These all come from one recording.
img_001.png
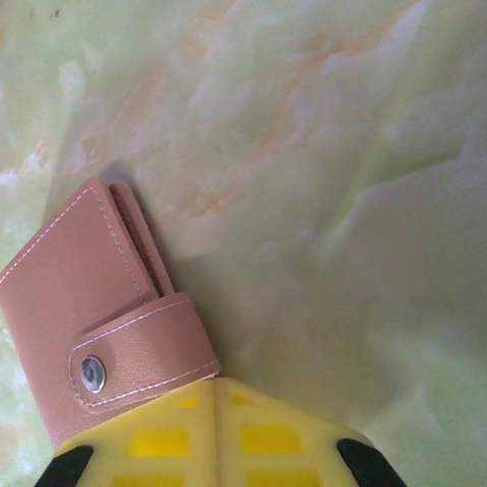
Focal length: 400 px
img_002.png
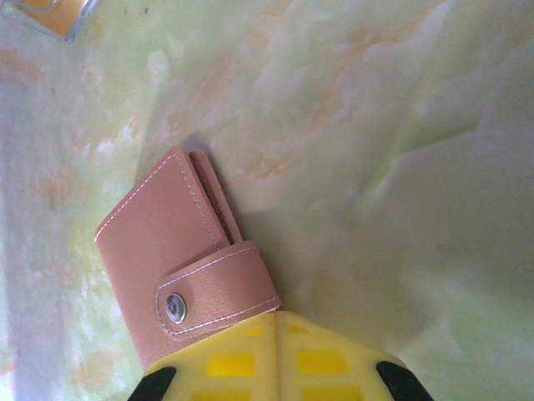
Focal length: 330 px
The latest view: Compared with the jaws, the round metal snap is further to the left in the image.
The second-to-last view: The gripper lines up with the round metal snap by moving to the left.
